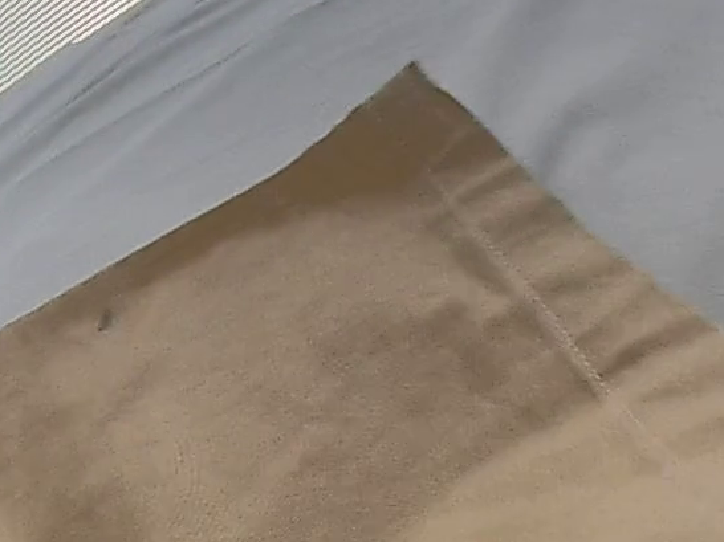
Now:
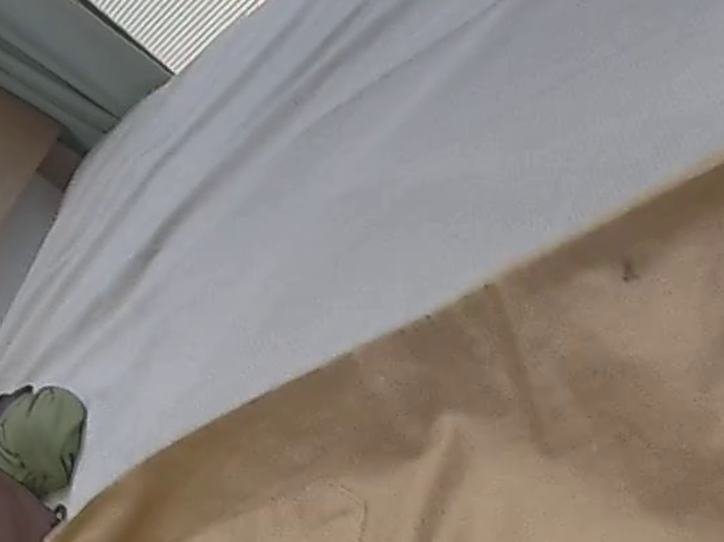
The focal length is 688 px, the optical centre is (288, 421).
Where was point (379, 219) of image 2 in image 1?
[47, 276]
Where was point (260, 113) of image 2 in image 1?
out of view
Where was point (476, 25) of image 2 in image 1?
[209, 76]
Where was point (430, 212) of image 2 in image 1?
[92, 269]
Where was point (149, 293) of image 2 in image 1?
out of view
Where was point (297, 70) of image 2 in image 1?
[47, 121]
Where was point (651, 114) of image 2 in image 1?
hidden
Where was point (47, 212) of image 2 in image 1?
out of view
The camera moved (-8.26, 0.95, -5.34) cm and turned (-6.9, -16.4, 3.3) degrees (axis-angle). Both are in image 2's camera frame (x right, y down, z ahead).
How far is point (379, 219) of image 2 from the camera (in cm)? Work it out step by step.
In image 1: (47, 276)
Lens distortion: too large to triangulate
Depth by eye ≈ 39.4 cm
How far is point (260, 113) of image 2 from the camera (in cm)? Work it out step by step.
In image 1: out of view, so can't triangulate
Depth by eye ≈ 66.2 cm
